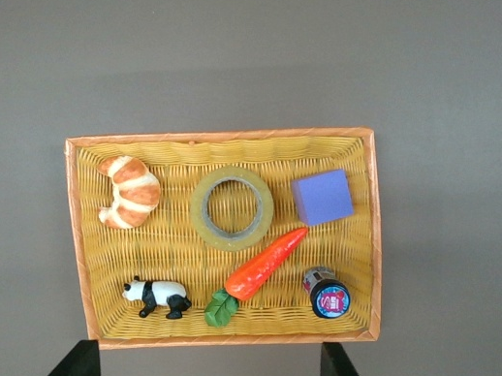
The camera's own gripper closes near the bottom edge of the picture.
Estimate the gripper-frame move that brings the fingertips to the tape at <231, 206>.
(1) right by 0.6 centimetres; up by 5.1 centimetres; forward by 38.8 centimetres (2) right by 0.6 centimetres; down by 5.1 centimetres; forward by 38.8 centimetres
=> 1
